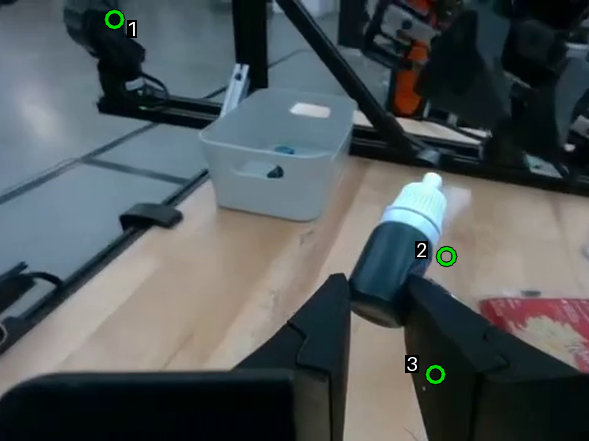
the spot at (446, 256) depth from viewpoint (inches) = 15
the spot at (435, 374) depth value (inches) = 3
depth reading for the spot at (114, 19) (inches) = 24
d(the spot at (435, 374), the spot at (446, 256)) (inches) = 13
